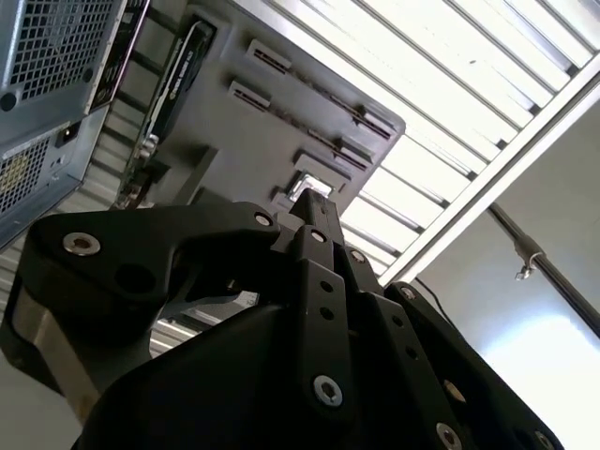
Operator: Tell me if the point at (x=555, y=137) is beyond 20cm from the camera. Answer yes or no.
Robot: Yes.
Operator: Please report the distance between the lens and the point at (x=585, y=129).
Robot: 114.2cm.
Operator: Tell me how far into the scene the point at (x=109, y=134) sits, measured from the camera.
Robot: 36.1cm.
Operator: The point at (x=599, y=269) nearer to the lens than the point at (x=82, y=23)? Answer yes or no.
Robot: No.
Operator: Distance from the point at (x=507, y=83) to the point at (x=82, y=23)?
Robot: 33.7cm.
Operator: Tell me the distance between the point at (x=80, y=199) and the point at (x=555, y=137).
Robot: 49.1cm.
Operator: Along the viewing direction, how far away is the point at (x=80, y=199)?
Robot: 39.9cm.
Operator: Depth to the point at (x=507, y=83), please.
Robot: 33.1cm.
